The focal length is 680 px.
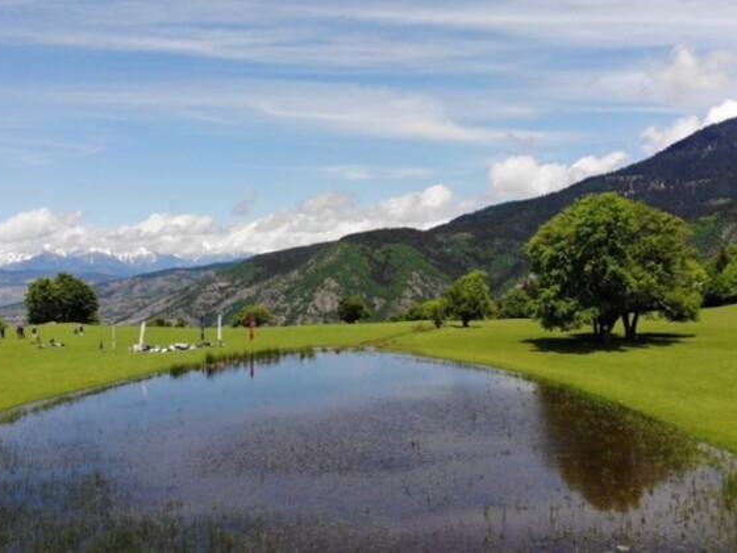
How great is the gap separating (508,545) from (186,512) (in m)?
13.7

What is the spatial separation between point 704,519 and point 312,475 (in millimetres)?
17784

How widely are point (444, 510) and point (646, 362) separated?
47.0 metres

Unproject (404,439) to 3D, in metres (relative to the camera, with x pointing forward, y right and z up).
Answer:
(43.31, 2.26, -10.31)

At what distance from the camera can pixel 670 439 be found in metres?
41.6

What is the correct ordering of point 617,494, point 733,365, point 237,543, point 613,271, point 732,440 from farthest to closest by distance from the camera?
point 613,271
point 733,365
point 732,440
point 617,494
point 237,543

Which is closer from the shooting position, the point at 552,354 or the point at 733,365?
the point at 733,365

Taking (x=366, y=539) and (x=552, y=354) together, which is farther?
(x=552, y=354)

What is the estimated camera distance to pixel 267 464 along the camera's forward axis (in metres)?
37.4

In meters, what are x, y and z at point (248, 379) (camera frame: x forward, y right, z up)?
(71.72, -12.84, -10.99)

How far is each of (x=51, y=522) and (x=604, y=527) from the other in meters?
22.8

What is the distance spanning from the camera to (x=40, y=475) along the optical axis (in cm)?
3550

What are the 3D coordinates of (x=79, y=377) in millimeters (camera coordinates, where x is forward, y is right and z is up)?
(67861, -29468, -10271)

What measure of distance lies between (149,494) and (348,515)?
32.9ft

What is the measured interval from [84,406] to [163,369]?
69.9 feet

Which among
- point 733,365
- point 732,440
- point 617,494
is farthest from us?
point 733,365

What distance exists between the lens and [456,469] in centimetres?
3621

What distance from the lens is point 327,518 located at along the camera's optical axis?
28.8 meters

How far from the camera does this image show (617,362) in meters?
71.6

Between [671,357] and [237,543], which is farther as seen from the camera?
[671,357]

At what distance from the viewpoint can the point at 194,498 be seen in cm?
3146

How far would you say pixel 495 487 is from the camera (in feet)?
108

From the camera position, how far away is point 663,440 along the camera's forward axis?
4140 cm
